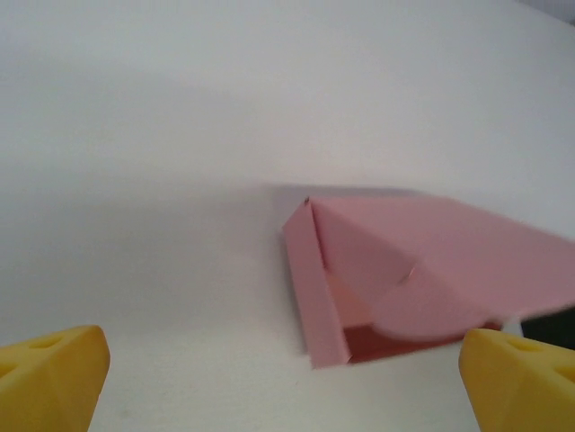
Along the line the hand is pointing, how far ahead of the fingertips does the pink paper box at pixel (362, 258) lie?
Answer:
0.090 m
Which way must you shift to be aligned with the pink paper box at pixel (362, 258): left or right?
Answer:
right
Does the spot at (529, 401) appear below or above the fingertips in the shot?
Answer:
below
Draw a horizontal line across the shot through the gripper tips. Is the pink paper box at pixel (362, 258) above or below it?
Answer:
above
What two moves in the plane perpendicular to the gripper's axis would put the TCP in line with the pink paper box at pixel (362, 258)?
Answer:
0.038 m right, 0.030 m down
